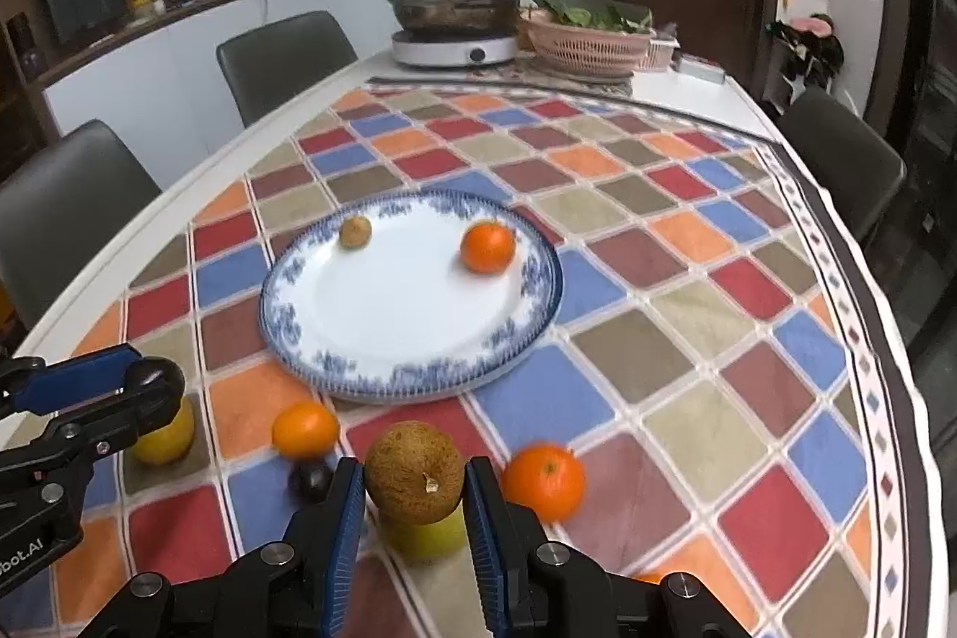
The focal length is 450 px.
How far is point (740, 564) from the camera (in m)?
0.170
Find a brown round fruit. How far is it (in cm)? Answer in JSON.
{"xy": [412, 467], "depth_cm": 10.9}
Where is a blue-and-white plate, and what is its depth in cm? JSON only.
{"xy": [389, 321], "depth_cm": 30.4}
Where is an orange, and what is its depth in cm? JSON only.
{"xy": [544, 480], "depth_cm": 19.0}
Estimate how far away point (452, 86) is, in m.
0.639
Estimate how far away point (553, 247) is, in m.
0.316
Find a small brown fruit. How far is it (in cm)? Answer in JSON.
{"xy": [356, 230], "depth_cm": 34.7}
